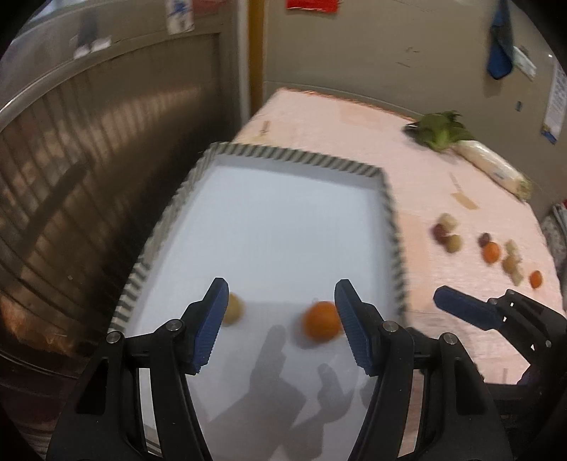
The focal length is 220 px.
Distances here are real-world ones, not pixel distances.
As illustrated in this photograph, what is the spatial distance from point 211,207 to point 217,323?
0.171 m

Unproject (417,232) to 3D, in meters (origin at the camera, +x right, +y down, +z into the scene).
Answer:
(0.174, 0.000, 0.238)

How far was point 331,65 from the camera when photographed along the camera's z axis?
55.2 centimetres

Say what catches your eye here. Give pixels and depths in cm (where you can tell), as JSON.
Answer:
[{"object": "pink cloth", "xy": [319, 124], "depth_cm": 39.2}, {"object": "wrapped white vegetable", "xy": [491, 167]}, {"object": "tray", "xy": [298, 160], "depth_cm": 26.5}]

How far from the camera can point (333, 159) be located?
10.04 inches

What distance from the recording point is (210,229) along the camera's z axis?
0.727 ft

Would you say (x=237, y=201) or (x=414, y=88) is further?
(x=414, y=88)

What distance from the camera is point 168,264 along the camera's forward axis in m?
0.194

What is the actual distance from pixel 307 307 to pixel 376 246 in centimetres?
10.3

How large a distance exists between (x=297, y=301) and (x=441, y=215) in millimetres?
241

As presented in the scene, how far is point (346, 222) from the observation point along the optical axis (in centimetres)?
23.8

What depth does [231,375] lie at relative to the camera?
0.463 feet

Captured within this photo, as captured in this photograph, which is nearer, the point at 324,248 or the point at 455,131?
the point at 324,248

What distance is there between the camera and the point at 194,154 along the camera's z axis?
1.538ft

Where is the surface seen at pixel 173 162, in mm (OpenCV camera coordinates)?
(-220, -143, 394)

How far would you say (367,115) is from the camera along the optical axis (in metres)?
0.454

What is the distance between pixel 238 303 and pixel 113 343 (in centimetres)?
11.2

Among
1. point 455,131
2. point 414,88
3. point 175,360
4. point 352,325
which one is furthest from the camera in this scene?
point 414,88
